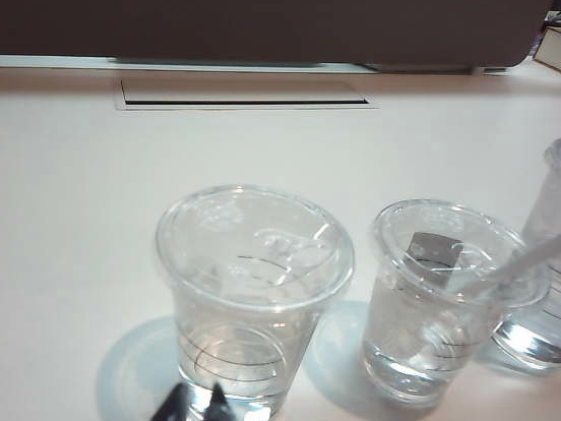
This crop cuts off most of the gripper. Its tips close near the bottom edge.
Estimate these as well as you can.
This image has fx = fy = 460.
Input: Which one are the fingertips closer to: the straw or the small cup at column 254, row 258?
[a] the small cup [b] the straw
Output: [a] the small cup
